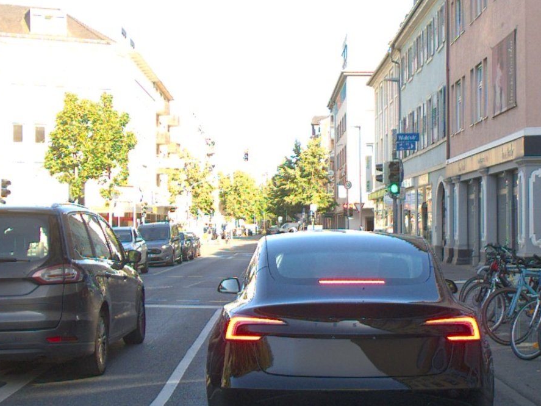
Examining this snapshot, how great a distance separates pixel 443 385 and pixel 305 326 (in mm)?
865

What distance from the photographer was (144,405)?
844 cm

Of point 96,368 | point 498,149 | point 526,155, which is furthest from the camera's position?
point 498,149

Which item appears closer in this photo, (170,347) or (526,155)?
(170,347)

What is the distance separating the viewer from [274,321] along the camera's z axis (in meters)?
5.84

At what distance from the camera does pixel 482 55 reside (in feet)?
108

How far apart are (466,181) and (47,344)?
29.5 m

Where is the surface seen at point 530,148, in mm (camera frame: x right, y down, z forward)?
(7217, -1430, 26990)

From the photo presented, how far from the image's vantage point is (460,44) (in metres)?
37.0

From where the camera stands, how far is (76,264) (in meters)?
9.36

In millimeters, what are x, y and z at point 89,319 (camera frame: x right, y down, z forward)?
(-1706, 1043, 9363)

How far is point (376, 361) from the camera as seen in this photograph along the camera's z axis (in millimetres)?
5646

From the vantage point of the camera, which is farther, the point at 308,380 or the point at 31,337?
the point at 31,337

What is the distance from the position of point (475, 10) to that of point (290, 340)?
100.0ft

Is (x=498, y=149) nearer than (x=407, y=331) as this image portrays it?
No

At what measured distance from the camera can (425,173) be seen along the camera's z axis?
4585 cm

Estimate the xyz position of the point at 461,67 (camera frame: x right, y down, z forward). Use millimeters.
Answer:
(7191, -4861, 36904)

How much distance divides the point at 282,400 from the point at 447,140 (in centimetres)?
3504

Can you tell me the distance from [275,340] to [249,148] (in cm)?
5928

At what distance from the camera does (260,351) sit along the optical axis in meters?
5.82

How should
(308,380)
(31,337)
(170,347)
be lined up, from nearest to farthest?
(308,380) < (31,337) < (170,347)

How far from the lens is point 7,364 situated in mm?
9853

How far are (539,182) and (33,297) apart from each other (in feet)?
66.4
